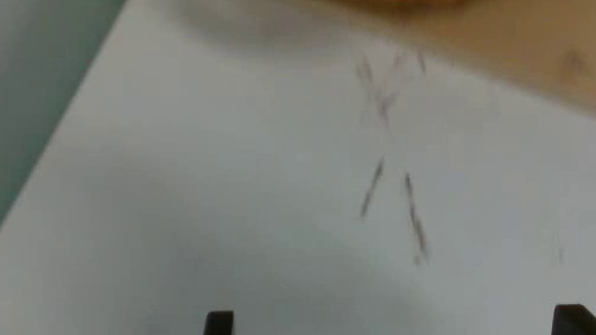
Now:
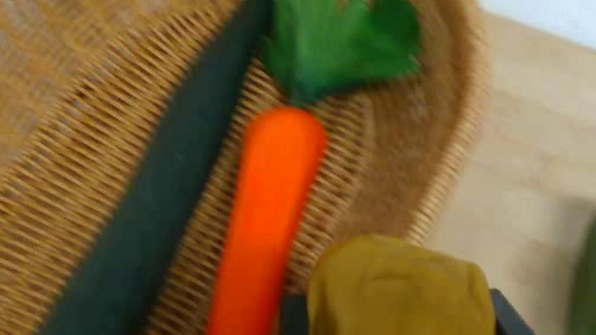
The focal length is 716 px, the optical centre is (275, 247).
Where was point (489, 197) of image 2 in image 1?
out of view
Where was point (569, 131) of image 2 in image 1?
out of view
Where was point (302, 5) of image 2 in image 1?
out of view
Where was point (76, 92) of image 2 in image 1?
out of view
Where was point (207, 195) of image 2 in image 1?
out of view
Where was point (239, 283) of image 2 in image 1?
out of view
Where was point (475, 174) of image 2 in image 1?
out of view
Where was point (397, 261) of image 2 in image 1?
out of view
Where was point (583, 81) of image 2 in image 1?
out of view
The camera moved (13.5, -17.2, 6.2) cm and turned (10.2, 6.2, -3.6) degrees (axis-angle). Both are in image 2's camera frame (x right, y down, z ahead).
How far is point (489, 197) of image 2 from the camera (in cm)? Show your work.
In image 1: out of view, so can't triangulate
Depth by eye ≈ 35.9 cm
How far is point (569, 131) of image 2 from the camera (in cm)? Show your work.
In image 1: out of view, so can't triangulate
Depth by eye ≈ 37.0 cm
